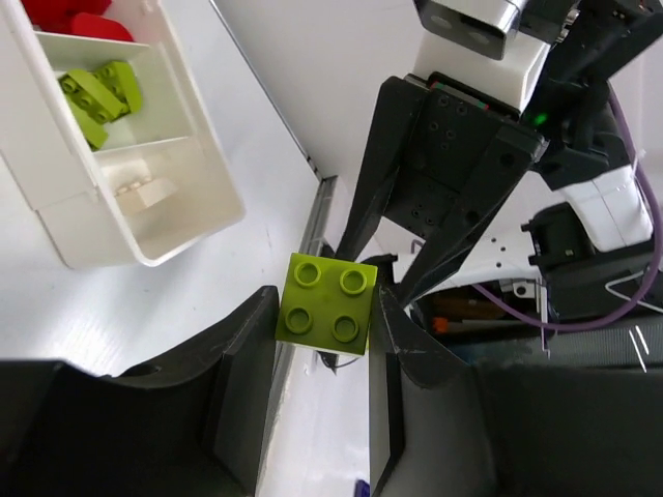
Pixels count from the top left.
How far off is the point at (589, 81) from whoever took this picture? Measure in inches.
10.1 in
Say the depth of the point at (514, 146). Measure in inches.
7.2 in
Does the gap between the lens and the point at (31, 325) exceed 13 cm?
yep
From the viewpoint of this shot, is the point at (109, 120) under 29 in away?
yep
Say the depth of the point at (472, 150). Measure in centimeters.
20.7 cm
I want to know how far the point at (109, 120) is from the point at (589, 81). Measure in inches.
14.9 in
